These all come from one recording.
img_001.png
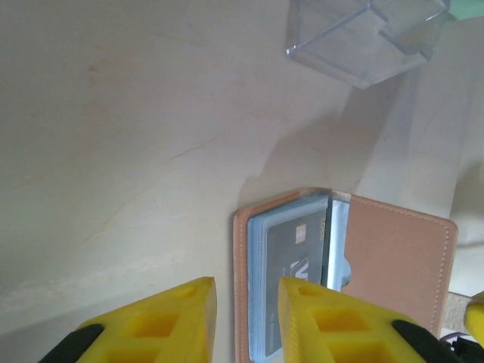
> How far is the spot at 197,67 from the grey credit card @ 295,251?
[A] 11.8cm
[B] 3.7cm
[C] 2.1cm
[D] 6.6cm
[A] 11.8cm
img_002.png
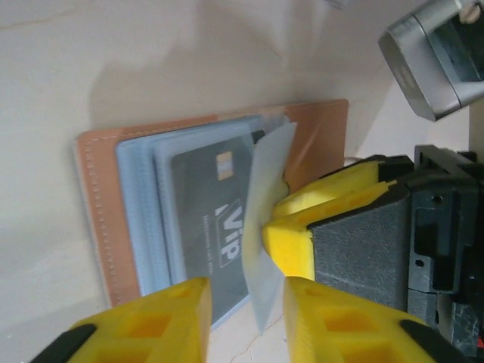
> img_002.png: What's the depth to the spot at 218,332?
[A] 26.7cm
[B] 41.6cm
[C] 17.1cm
[C] 17.1cm
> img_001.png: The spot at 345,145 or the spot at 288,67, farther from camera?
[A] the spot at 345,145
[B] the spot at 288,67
[A] the spot at 345,145
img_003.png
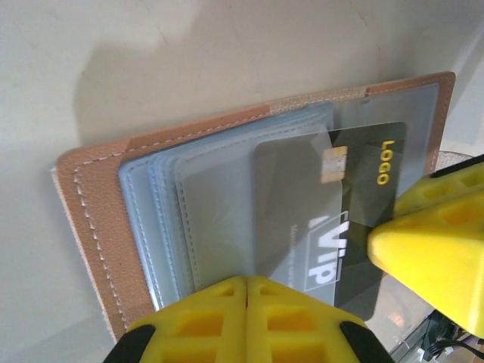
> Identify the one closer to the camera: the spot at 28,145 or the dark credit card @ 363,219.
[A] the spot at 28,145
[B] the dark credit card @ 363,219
[A] the spot at 28,145
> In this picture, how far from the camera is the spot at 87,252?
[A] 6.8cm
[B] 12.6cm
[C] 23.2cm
[A] 6.8cm
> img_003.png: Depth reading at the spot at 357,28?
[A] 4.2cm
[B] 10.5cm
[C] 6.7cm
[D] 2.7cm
[B] 10.5cm
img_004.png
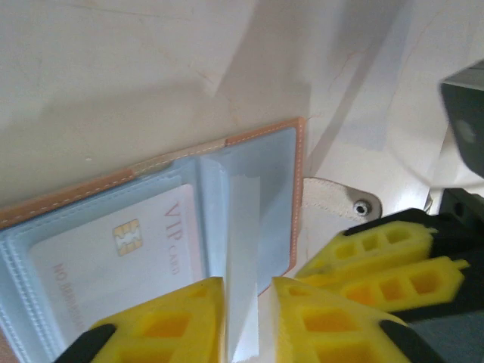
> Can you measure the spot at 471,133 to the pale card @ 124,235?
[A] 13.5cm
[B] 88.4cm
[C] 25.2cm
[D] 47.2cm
[A] 13.5cm
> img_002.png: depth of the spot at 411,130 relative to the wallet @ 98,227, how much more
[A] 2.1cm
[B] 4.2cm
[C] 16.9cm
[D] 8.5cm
[C] 16.9cm
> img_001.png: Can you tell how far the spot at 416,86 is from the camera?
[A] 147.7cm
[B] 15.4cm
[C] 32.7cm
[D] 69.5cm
[C] 32.7cm
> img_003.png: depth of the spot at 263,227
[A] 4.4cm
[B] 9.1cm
[B] 9.1cm
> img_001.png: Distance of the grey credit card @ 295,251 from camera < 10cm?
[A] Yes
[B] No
[B] No
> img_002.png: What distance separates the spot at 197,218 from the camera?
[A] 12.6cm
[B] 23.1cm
[A] 12.6cm
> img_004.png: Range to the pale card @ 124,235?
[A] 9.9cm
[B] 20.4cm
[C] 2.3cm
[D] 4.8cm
[A] 9.9cm
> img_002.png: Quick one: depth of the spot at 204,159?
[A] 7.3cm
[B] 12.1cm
[B] 12.1cm
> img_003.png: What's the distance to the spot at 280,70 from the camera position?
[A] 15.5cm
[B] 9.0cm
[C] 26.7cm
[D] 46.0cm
[B] 9.0cm
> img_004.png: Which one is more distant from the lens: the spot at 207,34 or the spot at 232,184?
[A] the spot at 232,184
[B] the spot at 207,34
[A] the spot at 232,184
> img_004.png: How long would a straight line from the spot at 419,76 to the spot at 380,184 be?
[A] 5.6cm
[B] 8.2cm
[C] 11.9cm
[C] 11.9cm
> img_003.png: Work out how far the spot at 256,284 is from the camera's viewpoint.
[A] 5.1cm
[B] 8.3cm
[B] 8.3cm
